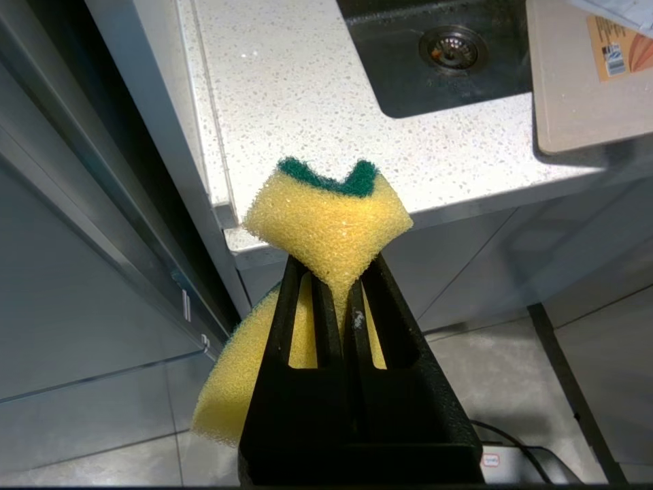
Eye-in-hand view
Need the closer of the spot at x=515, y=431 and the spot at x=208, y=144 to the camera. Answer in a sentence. The nearer one is the spot at x=208, y=144.
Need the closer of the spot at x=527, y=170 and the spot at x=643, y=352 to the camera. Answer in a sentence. The nearer one is the spot at x=527, y=170.
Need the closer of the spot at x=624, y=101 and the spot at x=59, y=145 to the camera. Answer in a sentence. The nearer one is the spot at x=59, y=145.
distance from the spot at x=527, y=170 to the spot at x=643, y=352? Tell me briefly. Looks like 69.1 cm.
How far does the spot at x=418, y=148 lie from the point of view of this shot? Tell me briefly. 40.3 cm, roughly.
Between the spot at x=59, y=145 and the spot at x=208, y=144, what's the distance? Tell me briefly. Looks like 15.5 cm.
